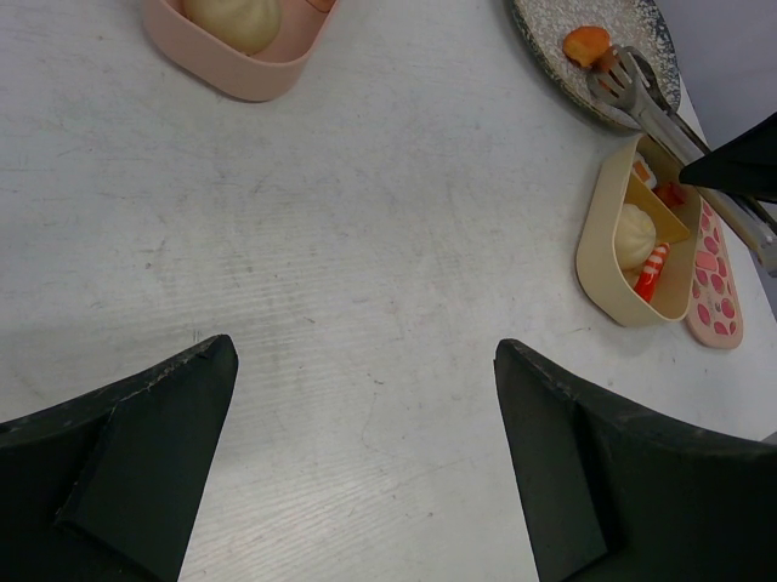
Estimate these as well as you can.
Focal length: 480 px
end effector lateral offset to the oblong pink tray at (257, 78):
0.07 m left
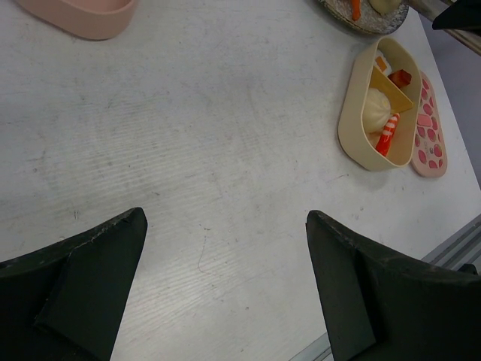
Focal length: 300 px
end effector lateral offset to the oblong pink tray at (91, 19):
0.11 m left
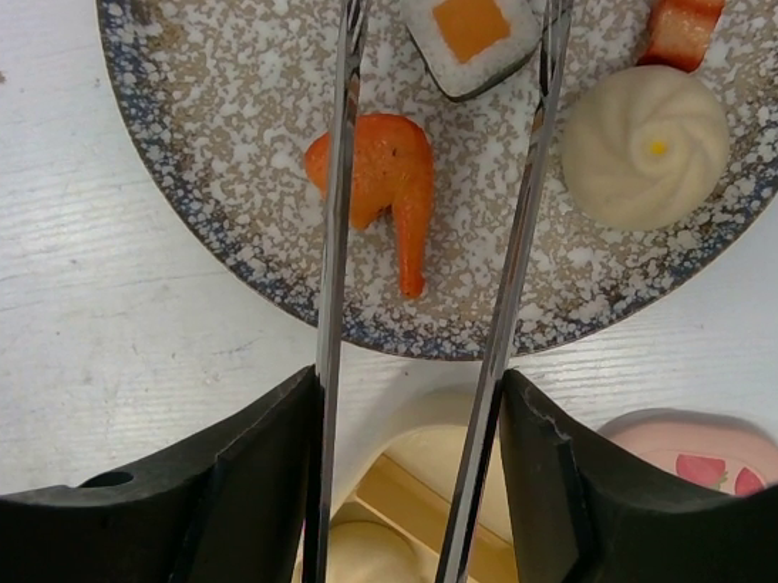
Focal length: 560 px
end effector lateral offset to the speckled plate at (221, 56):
0.08 m left
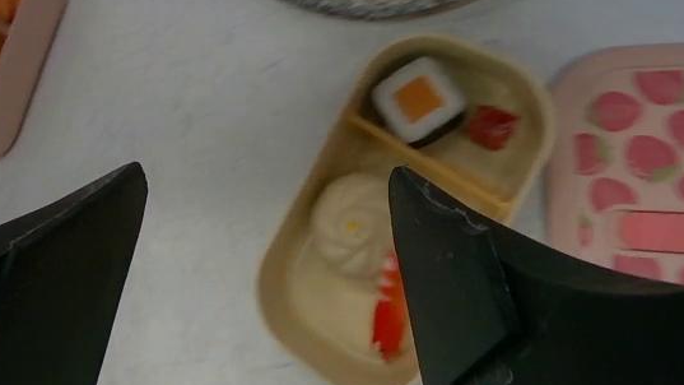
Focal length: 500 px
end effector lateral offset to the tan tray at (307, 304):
0.02 m right
